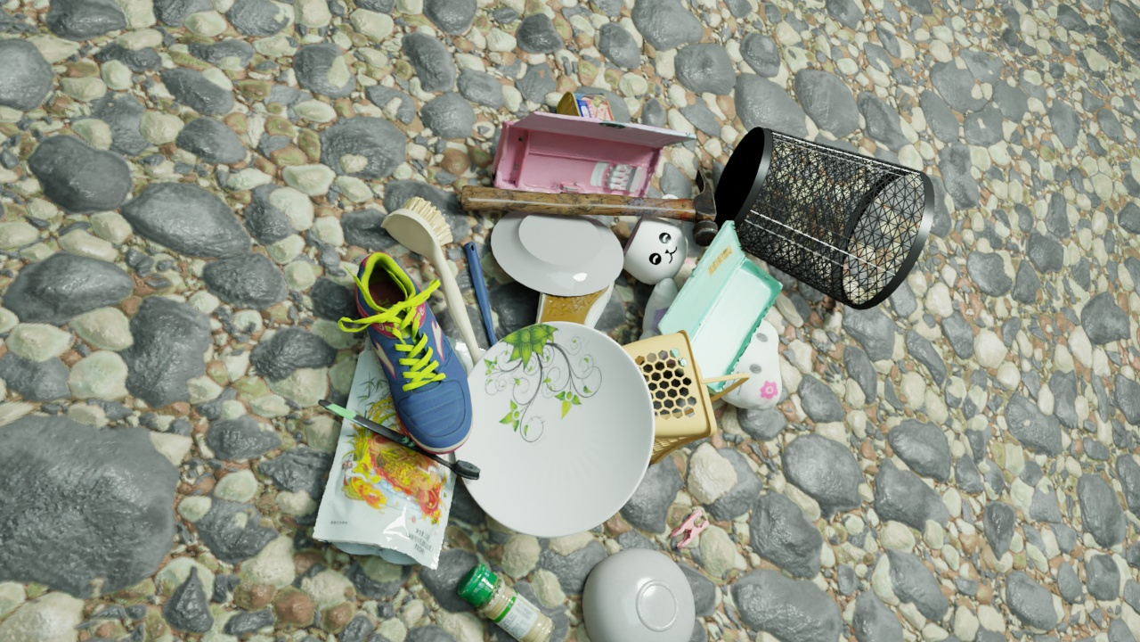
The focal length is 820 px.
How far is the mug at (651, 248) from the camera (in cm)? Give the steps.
Endpoints: (653, 218), (653, 285)
Real size ≈ 9.0 cm
Size in pixels = 285 - 218 = 67 px
Distance = focal length * real size / size in pixels = 820 * 9.0 / 67 = 110.1 cm
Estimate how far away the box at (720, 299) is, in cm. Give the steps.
Endpoints: (732, 221), (660, 333)
Real size ≈ 16.8 cm
Size in pixels = sqrt((732 - 660)^2 + (333 - 221)^2) = 133 px
Distance = focal length * real size / size in pixels = 820 * 16.8 / 133 = 103.6 cm
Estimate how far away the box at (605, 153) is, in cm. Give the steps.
Endpoints: (503, 123), (682, 142)
Real size ≈ 23.5 cm
Size in pixels = sqrt((682 - 503)^2 + (142 - 123)^2) = 180 px
Distance = focal length * real size / size in pixels = 820 * 23.5 / 180 = 107.1 cm
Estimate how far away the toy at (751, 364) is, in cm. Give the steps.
Endpoints: (641, 333), (786, 393)
Real size ≈ 20.7 cm
Size in pixels = sqrt((786 - 641)^2 + (393 - 333)^2) = 157 px
Distance = focal length * real size / size in pixels = 820 * 20.7 / 157 = 108.1 cm
